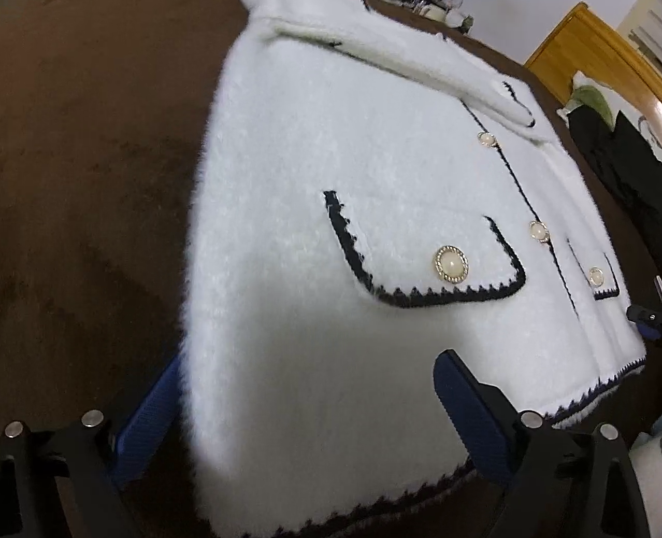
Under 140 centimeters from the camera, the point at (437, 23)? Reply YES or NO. YES.
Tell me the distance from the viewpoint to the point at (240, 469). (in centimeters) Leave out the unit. 8.5
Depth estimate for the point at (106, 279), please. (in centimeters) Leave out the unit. 10.3
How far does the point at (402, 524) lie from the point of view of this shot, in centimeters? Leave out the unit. 9.4
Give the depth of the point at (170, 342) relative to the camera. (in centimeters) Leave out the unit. 10.4
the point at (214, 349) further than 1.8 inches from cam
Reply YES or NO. YES.
